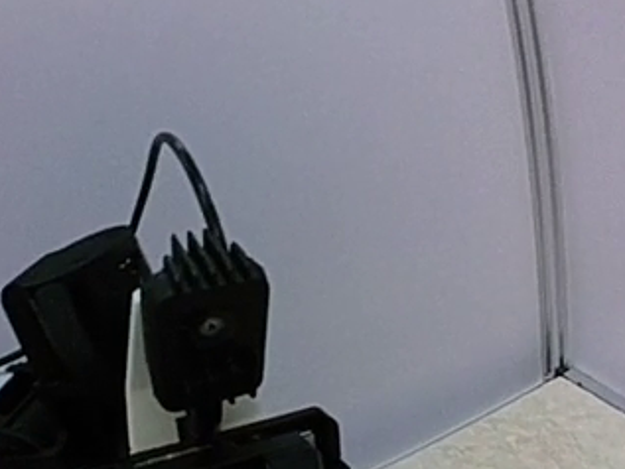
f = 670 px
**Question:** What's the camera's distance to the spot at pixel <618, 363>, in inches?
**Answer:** Approximately 33.5 in.

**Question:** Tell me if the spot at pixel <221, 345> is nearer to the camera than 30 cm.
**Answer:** yes

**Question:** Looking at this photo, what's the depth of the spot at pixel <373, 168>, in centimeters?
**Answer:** 77.6 cm or so.

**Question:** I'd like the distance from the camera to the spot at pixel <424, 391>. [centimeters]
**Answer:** I'd estimate 87.7 cm.

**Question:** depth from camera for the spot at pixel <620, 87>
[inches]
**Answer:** I'd estimate 28.1 in.

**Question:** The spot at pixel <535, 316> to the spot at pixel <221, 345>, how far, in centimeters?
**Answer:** roughly 83.0 cm

